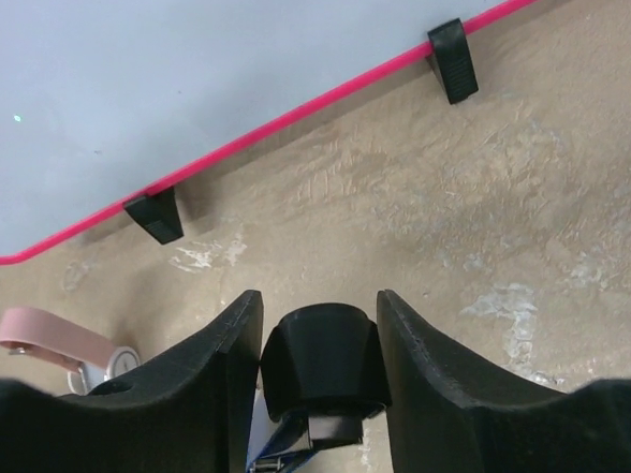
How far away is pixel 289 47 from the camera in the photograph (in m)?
0.182

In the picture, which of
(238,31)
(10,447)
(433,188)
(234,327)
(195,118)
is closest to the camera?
(10,447)

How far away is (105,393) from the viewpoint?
69mm

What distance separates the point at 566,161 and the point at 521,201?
2.5 cm

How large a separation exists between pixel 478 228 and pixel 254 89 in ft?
0.385

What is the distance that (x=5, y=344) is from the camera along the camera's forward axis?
20.3 centimetres

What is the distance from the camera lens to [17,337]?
19.8cm

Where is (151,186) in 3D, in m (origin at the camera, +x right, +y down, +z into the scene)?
(-0.076, -0.023, 0.218)

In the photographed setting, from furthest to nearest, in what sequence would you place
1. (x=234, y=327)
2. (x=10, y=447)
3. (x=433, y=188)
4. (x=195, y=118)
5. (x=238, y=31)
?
(x=433, y=188) > (x=195, y=118) > (x=238, y=31) > (x=234, y=327) > (x=10, y=447)

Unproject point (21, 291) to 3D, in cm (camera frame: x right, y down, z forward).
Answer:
(-17.7, 3.3, 28.2)

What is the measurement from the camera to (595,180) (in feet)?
0.663

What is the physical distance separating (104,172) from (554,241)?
0.668 feet

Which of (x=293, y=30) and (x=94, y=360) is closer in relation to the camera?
(x=293, y=30)

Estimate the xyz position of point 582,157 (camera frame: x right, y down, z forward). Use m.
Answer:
(0.118, -0.035, 0.203)

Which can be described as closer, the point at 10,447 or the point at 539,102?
the point at 10,447

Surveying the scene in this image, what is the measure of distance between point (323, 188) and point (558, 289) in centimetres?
11.9

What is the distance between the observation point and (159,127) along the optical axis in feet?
0.648

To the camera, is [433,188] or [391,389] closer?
[391,389]

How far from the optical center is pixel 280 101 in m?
0.198

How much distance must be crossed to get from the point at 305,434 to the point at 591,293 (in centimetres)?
15.2

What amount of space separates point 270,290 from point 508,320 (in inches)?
4.59

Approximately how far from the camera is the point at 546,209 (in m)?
0.208

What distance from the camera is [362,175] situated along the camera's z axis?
22.8cm
